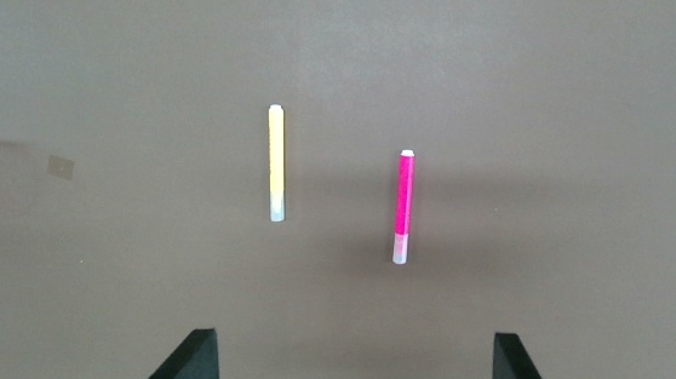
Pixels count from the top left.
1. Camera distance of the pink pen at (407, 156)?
about 53.3 centimeters
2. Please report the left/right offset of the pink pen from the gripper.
right 3.4 centimeters
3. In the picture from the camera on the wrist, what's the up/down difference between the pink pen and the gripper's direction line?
up 3.3 centimeters
